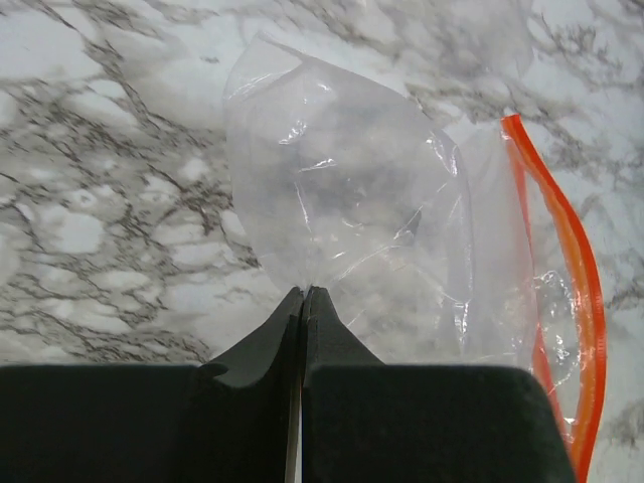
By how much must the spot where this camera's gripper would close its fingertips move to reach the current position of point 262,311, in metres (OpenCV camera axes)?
(-0.030, 0.019, 0.081)

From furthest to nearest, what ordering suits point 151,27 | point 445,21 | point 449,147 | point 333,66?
point 445,21 > point 449,147 > point 333,66 > point 151,27

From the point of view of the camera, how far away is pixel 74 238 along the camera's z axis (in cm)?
19.4

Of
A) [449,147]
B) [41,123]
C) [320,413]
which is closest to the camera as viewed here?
[320,413]

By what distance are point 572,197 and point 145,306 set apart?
387 mm

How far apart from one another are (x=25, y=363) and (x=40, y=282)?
0.037 metres

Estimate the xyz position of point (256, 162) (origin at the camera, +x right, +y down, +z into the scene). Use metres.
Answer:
(-0.043, -0.052, 0.243)

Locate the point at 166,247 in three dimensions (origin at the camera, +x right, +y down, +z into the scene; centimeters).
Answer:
(-8.6, 0.0, 21.3)

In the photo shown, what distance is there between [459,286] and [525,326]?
74mm

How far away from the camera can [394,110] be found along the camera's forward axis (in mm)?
294

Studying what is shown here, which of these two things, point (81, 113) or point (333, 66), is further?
point (333, 66)

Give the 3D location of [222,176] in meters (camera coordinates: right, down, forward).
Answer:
(-0.061, -0.041, 0.233)

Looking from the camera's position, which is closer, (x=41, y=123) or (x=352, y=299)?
(x=41, y=123)

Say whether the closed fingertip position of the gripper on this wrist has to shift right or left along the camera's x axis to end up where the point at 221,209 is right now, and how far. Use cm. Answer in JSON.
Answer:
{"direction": "left", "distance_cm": 5.3}

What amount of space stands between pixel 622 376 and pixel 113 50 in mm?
489

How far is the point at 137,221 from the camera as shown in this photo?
0.208 meters

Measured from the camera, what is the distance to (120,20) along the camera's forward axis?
0.221 m

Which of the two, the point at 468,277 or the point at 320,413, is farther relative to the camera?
the point at 468,277

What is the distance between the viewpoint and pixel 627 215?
0.420m

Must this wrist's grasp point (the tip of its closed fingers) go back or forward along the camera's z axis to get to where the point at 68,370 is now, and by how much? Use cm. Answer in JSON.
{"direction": "back", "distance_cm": 11.6}

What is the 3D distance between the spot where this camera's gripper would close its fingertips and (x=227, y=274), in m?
0.090

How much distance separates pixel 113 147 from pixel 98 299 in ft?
0.264

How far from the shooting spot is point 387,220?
0.271 metres

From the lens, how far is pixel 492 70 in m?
0.360

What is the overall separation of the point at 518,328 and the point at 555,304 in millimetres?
49

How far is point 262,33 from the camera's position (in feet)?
0.852

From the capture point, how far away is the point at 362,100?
282 mm
